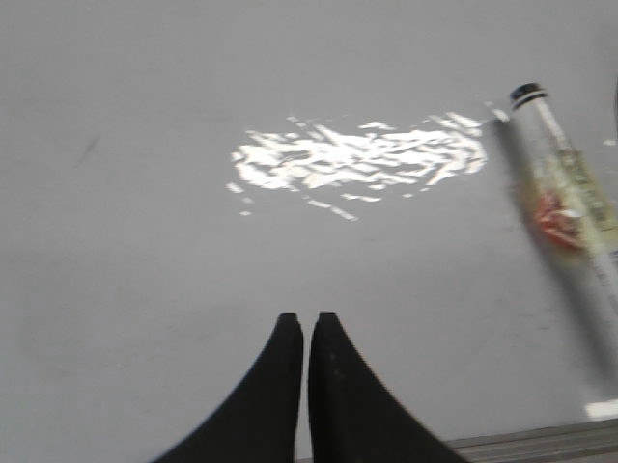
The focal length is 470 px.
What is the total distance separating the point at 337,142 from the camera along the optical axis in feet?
0.699

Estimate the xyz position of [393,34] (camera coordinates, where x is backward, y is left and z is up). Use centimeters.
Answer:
(-23.4, -4.1, 8.7)

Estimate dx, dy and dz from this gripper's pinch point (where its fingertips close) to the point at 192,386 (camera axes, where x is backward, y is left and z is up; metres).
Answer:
(-0.058, 0.042, -0.030)

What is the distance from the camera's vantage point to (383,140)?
216mm

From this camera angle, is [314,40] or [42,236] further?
[314,40]

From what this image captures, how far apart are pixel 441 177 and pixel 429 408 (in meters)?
0.097

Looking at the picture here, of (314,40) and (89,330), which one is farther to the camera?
(314,40)

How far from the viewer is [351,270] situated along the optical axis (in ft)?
0.641

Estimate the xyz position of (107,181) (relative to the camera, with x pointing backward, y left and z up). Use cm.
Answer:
(-19.3, 8.1, 1.2)

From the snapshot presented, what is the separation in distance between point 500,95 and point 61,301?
212 millimetres

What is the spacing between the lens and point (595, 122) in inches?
9.28

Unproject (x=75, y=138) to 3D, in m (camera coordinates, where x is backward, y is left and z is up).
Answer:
(-0.197, 0.096, 0.030)

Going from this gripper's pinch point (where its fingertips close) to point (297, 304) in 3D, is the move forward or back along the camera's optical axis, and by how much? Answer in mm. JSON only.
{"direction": "forward", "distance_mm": 72}

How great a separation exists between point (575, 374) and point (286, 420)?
166 mm

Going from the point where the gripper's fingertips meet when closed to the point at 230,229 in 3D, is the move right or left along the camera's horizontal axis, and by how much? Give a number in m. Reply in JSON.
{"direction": "left", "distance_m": 0.032}

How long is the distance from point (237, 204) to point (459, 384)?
114 mm

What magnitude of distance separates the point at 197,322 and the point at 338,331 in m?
0.095

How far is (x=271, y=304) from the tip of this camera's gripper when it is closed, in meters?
0.072

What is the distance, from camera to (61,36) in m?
0.208

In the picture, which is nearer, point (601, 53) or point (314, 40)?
point (314, 40)

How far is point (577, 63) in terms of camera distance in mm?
247

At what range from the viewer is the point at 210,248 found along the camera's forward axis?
0.191 metres

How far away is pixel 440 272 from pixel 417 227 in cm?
2.1

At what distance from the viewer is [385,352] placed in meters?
0.187

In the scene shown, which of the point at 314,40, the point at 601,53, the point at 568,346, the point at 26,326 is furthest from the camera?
the point at 601,53

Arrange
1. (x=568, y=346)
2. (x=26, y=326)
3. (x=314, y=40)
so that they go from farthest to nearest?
1. (x=314, y=40)
2. (x=568, y=346)
3. (x=26, y=326)

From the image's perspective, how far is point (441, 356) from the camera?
0.620 ft
